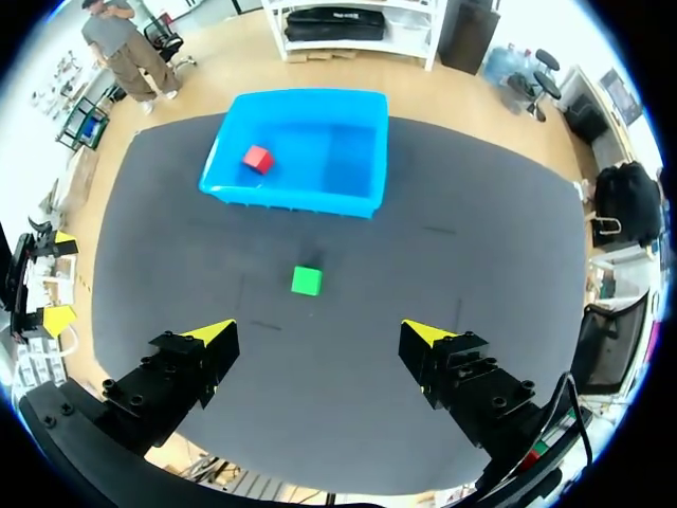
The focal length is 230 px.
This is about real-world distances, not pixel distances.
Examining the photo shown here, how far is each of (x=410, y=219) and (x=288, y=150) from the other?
0.206 m

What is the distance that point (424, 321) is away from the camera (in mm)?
260

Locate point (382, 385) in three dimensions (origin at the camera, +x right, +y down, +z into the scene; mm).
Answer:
(75, 186, 252)

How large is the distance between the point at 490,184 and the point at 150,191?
621mm

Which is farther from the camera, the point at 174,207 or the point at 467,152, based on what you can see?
the point at 174,207

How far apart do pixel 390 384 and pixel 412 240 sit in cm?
19.6

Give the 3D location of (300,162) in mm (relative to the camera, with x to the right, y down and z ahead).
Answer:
(-37, -124, 312)

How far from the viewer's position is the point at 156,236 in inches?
12.73

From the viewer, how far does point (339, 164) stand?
0.304 metres

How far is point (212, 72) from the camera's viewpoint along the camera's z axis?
4.540 feet

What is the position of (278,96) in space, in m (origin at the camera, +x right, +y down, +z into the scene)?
(-0.068, -0.214, 0.264)

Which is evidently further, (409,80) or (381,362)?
(409,80)

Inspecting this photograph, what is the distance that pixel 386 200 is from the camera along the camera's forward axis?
0.290m

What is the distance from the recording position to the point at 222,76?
4.414ft

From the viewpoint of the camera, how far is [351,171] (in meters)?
0.300

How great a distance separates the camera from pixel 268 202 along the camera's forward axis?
0.284m

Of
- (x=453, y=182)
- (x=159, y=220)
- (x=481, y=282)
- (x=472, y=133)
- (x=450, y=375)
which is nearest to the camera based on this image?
(x=450, y=375)

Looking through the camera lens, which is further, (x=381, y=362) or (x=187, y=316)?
(x=187, y=316)

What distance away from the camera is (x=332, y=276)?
11.15 inches

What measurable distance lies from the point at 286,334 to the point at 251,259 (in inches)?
4.45

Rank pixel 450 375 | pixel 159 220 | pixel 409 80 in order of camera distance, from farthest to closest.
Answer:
pixel 409 80 > pixel 159 220 > pixel 450 375

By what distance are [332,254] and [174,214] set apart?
287 mm

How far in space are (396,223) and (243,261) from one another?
8.44 inches
